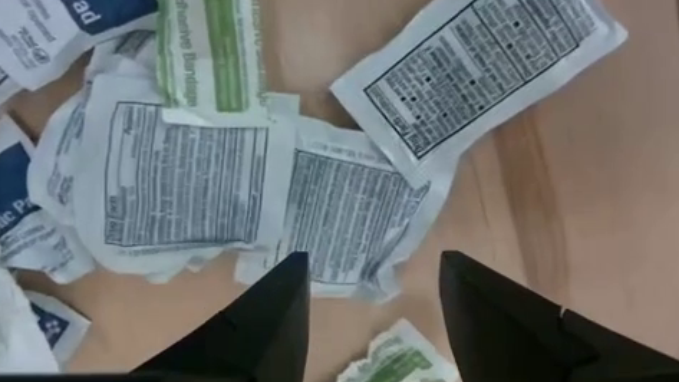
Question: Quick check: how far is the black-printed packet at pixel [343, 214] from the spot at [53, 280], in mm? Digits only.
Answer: 97

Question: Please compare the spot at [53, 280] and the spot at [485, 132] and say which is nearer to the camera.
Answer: spot at [485, 132]

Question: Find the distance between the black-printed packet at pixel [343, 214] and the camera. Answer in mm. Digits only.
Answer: 122

